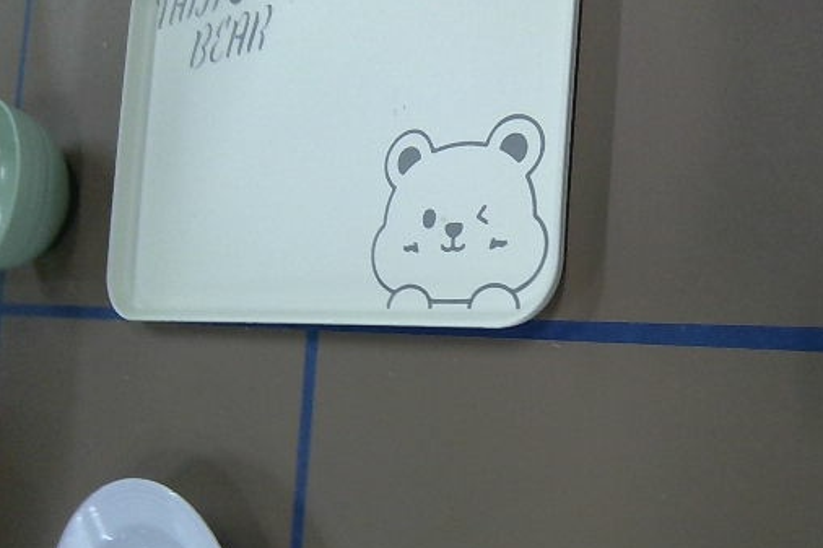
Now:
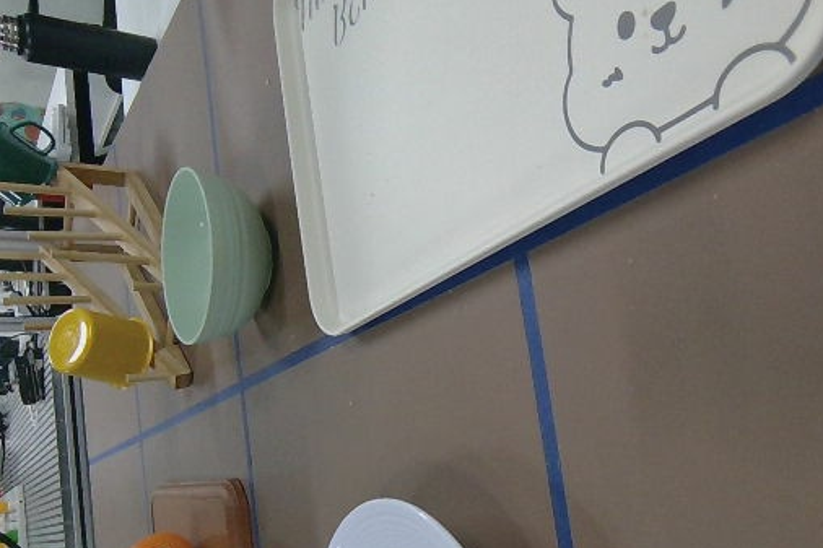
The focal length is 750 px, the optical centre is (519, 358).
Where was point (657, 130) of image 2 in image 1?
[431, 301]
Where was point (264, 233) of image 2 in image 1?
[66, 184]
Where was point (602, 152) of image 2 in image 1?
[391, 293]
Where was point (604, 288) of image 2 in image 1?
[368, 384]
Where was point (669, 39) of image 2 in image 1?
[453, 246]
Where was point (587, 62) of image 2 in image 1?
[397, 226]
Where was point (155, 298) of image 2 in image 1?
out of view
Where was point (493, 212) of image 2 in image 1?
[299, 290]
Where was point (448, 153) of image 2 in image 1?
[272, 223]
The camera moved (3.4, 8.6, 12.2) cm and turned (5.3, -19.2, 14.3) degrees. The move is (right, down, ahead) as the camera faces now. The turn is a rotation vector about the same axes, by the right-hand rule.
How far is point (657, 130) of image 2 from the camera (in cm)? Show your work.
Match in image 1: (431, 301)
Lens distortion: small
With the camera's turn undone = (431, 301) rotated by (-5.3, 19.2, -14.3) degrees = (680, 362)
Disparity in y = 362 - 130 = 232 px
Pixels from centre = 362 - 358 = 4 px
Depth = (focal length * move down - pixels from centre * move ahead) / disparity = (750 * 8.6 - 4 * 12.2) / 232 = (6450 - 48.8) / 232 = 6401.2 / 232 = 27.6 cm
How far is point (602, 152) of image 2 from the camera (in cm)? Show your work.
Match in image 1: (391, 293)
Lens distortion: small
With the camera's turn undone = (391, 293) rotated by (-5.3, 19.2, -14.3) degrees = (639, 365)
Disparity in y = 365 - 152 = 213 px
Pixels from centre = 365 - 358 = 7 px
Depth = (focal length * move down - pixels from centre * move ahead) / disparity = (750 * 8.6 - 7 * 12.2) / 213 = (6450 - 85.4) / 213 = 6364.6 / 213 = 29.9 cm
